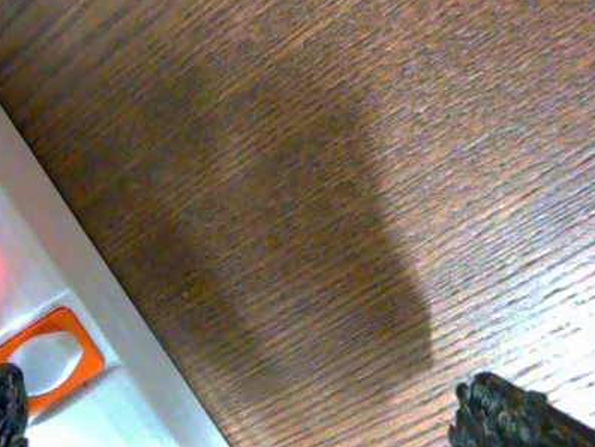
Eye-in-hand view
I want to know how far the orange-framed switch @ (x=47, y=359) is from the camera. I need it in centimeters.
9.5 cm
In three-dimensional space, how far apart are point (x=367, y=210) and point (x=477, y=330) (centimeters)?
3.6 cm
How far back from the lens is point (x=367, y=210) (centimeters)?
10.8 cm
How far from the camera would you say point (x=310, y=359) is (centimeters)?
11.6 cm
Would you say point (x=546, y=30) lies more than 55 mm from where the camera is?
yes
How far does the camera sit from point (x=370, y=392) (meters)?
0.117 m
